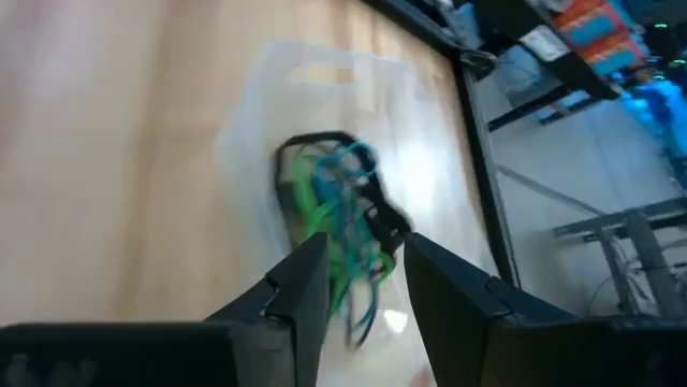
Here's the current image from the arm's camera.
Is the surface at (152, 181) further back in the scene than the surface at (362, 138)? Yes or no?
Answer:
no
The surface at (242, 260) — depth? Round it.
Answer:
21cm
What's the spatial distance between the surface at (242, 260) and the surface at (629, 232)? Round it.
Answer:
301cm
